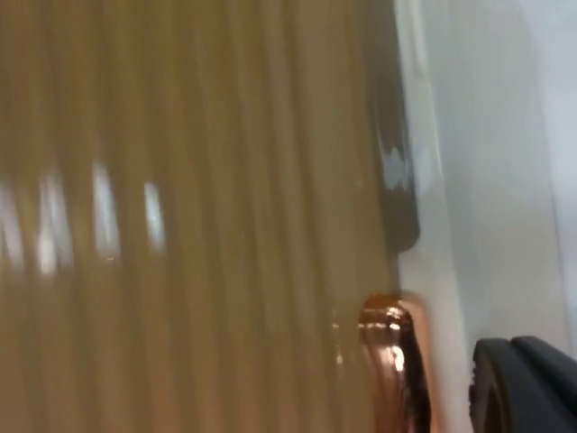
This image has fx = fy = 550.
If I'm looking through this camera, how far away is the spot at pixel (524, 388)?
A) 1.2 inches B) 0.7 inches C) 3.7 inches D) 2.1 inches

C) 3.7 inches

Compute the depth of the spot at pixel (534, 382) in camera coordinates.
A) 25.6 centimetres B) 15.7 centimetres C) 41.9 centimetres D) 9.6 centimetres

D) 9.6 centimetres

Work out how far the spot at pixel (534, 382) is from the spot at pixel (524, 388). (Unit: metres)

0.003 metres

